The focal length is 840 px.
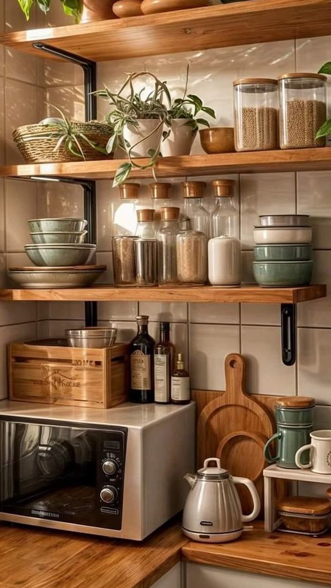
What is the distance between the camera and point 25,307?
7.94 ft

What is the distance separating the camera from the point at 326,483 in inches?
79.1

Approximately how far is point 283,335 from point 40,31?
0.99 metres

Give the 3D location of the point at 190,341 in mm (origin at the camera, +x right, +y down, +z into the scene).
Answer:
(68, 130, 2296)

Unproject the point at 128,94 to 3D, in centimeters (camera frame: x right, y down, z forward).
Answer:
(-10, -56, 236)

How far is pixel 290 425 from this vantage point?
6.75 ft

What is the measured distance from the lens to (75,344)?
2.25 meters

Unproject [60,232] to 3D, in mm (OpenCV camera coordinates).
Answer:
(-273, -161, 2196)

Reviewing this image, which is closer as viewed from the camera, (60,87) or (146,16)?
(146,16)

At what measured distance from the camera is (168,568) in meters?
1.90

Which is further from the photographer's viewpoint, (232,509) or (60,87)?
(60,87)

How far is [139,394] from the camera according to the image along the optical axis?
2243 mm

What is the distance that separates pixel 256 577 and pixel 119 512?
1.13 ft

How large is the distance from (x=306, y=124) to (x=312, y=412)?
27.8 inches

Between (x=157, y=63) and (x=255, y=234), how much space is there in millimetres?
635

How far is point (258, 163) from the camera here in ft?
6.29

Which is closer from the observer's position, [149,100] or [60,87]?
[149,100]

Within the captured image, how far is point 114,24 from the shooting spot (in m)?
2.05

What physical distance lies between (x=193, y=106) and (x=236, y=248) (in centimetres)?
45

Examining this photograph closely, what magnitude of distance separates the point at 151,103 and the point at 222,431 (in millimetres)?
872

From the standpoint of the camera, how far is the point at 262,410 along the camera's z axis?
218cm
